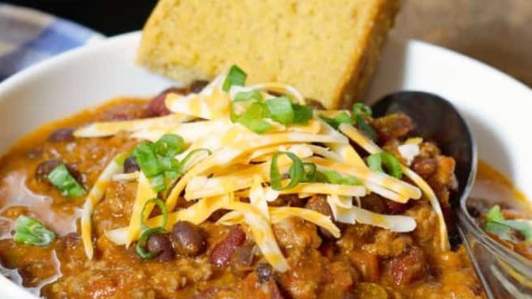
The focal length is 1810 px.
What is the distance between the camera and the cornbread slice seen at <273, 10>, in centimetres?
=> 56 centimetres.
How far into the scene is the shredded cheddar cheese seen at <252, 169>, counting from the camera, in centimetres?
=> 47 centimetres.
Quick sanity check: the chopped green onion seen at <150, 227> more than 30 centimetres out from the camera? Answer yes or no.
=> Yes.
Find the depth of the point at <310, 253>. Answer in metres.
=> 0.45 metres.
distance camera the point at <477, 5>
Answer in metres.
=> 0.69 metres.
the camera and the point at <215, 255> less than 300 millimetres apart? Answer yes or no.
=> No.
